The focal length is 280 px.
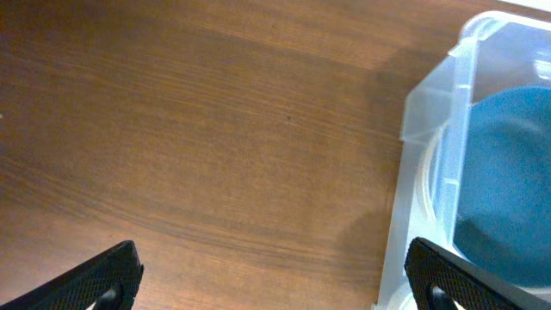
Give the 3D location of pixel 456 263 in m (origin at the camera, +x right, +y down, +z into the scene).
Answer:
(0.048, 0.028, 0.073)

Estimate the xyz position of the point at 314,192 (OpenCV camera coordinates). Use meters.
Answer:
(0.048, 0.045, 0.347)

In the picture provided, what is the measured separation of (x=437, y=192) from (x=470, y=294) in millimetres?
179

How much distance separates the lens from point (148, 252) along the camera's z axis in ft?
1.087

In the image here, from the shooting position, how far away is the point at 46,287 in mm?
64

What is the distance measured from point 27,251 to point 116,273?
0.357 meters

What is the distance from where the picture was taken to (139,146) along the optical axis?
1.137 feet

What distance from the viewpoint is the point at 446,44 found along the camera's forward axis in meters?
0.377

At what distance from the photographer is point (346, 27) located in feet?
1.231

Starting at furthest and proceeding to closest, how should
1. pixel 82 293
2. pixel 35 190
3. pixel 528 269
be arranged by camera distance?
pixel 35 190 → pixel 528 269 → pixel 82 293

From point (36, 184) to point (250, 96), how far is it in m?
0.282

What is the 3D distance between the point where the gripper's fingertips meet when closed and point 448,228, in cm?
17.7

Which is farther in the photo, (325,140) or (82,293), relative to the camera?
(325,140)

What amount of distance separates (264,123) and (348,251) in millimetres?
188

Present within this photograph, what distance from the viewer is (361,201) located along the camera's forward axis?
34.7cm

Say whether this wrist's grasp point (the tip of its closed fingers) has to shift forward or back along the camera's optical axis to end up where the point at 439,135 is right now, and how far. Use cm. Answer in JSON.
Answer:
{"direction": "forward", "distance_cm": 15.2}

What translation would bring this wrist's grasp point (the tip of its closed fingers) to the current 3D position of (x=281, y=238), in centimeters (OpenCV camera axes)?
(0.8, 6.6, 24.3)

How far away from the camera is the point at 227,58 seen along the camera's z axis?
14.34 inches

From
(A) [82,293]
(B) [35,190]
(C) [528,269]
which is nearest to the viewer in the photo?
(A) [82,293]

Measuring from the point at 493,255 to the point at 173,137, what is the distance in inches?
15.88

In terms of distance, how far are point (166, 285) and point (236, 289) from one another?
82 mm

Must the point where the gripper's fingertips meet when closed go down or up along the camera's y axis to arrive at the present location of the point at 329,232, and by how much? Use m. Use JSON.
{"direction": "down", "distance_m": 0.059}

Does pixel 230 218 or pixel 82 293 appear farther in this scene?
pixel 230 218

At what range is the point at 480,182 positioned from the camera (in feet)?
1.072

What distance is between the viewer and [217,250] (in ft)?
1.098

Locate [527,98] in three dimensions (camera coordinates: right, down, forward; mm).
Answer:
(257, -59, 283)
